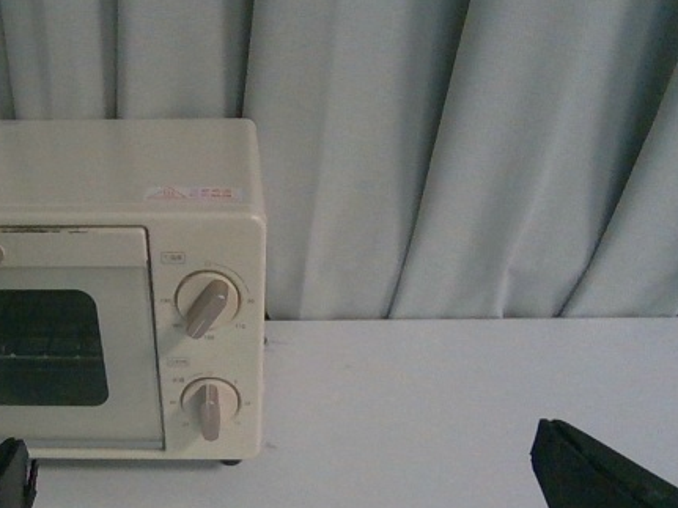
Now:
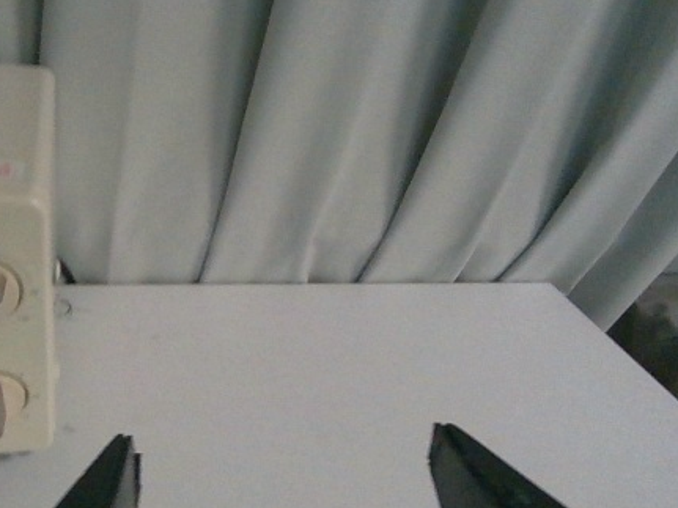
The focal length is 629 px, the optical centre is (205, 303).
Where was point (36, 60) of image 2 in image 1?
[241, 115]
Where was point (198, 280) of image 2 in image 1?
[388, 316]
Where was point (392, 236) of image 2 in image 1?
[598, 265]
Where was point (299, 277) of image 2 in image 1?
[494, 312]
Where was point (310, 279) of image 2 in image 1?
[506, 313]
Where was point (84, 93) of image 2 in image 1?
[281, 139]
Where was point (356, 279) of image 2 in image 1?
[558, 313]
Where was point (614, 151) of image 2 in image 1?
out of view
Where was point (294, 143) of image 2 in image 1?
[485, 173]
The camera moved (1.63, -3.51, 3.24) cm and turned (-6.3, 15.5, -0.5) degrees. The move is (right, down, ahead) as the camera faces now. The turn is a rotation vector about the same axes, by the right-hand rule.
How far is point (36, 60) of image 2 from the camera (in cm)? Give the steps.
In image 1: (241, 115)
Lens distortion: small
Corrected for the turn = (241, 115) rotated by (6.3, -15.5, 0.5) degrees = (69, 31)
Parallax in x = 69 - 36 = 33 px
Pixels from centre = 69 - 205 = -136 px
Depth = (focal length * move right - pixels from centre * move ahead) / parallax = (629 * 1.63 - (-136) * 3.24) / 33 = (1025.27 - (-440.64)) / 33 = 1465.91 / 33 = 44.4 cm
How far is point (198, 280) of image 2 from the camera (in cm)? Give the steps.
In image 1: (388, 316)
Lens distortion: small
Corrected for the turn = (388, 316) rotated by (6.3, -15.5, 0.5) degrees = (213, 248)
Parallax in y = 248 - 280 = -32 px
Pixels from centre = 248 - 303 = -55 px
Depth = (focal length * move down - pixels from centre * move ahead) / parallax = (629 * (-3.51) - (-55) * 3.24) / (-32) = (-2207.79 - (-178.2)) / (-32) = -2029.59 / (-32) = 63.4 cm
